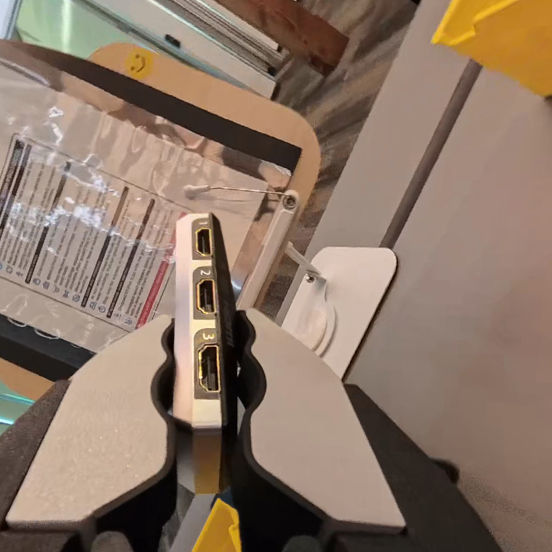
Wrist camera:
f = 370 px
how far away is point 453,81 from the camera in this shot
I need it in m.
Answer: 0.47 meters.
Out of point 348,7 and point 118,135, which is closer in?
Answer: Point 118,135.
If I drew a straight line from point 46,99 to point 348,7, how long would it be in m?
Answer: 3.50 meters.
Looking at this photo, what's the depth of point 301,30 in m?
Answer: 2.84 meters.
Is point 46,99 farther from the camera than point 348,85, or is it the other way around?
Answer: Point 348,85.
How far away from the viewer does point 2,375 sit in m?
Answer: 0.32 meters.
